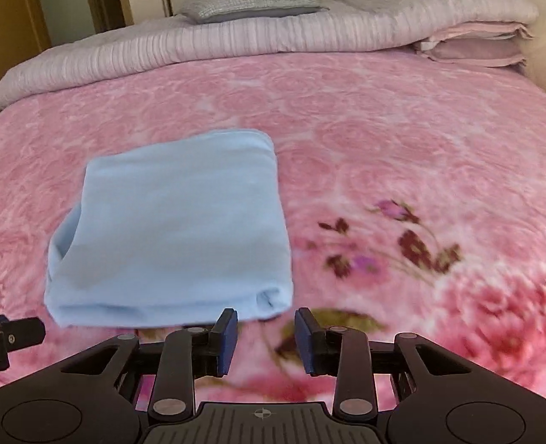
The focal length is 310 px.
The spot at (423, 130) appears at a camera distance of 460 mm.
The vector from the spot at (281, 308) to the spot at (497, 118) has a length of 593 mm.
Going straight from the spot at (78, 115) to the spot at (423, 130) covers 726 mm.
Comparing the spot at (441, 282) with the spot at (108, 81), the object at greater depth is the spot at (108, 81).
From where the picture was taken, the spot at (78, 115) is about 638 mm away.
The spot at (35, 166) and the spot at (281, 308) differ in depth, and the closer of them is the spot at (281, 308).
